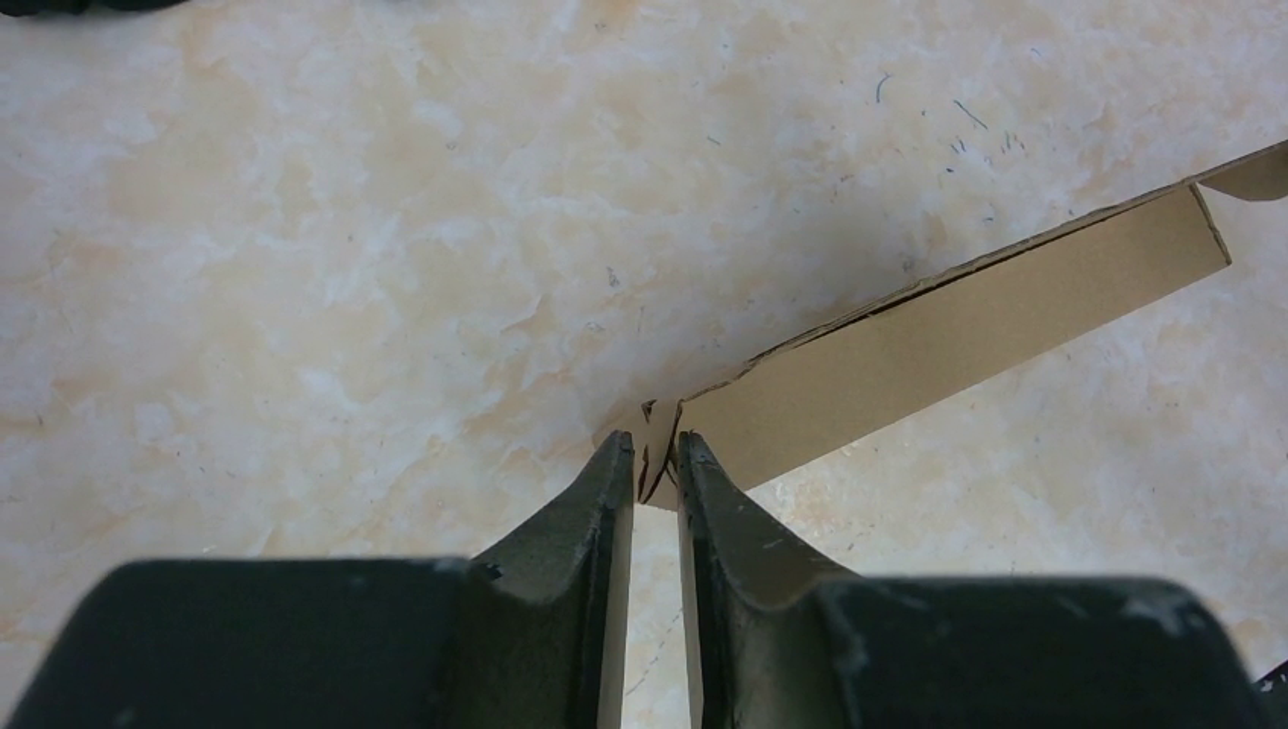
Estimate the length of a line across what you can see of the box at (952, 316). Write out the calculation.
Physical span ≈ 3.2 cm
Edges: (935, 277), (981, 379)
Span in the image = √((981 − 935)² + (379 − 277)²) = 112 px
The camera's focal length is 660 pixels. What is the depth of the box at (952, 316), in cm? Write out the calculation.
Depth = focal length × physical span ÷ span in the image = 660 × 3.2 ÷ 112 = 18.9 cm
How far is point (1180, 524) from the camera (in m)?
0.341
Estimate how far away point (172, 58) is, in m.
0.292
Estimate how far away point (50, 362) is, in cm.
26.2
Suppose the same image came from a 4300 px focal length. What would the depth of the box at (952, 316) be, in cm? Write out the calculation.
Depth = focal length × physical span ÷ span in the image = 4300 × 3.2 ÷ 112 = 122.9 cm
